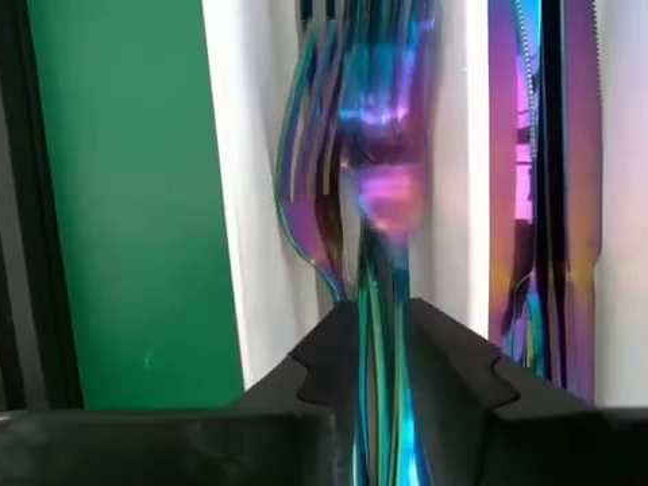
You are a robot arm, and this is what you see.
Please report the distance between the lens and pixel (566,361). (in centimeters)
Answer:
Approximately 15.1 cm
Is pixel (392,137) nearer to the camera than pixel (127,263), or the other way round?
Answer:
Pixel (392,137)
In this picture, how far from the camera is pixel (416,24)? (in centimeters)
Answer:
Approximately 12.5 cm
Give me the direct distance from pixel (343,159) to pixel (127,263). (in centimeters)
Answer:
Approximately 9.2 cm
How far does pixel (161,46) lie from the point of view of this shot? (in centimeters)
Answer:
Approximately 15.9 cm
